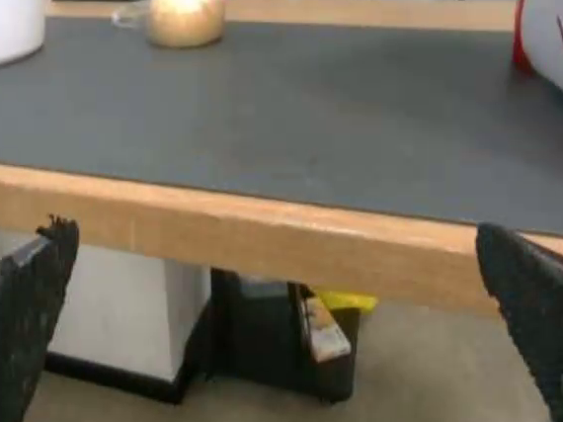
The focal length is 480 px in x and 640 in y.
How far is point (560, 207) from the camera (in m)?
0.249
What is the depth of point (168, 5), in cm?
47.5
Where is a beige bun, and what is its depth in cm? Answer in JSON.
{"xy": [188, 2], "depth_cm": 46.8}
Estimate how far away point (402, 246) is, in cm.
24.2
